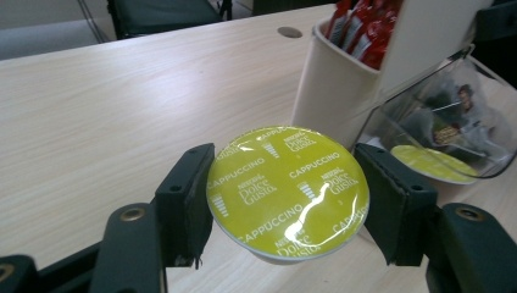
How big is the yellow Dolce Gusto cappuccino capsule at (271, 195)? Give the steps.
Actual span ≈ 4.6 cm
Edge pixels: (207, 195), (368, 195)
Apparent span = 368 - 207 = 161 px
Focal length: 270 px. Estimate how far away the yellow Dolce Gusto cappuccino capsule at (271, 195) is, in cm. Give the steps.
Distance = focal length · actual span / apparent span = 270 · 4.6 / 161 = 7.7 cm
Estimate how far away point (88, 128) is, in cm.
27.9
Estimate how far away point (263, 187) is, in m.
0.074
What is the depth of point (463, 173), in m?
0.180
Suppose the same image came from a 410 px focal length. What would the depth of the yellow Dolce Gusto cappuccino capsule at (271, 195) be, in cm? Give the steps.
Distance = focal length · actual span / apparent span = 410 · 4.6 / 161 = 11.7 cm
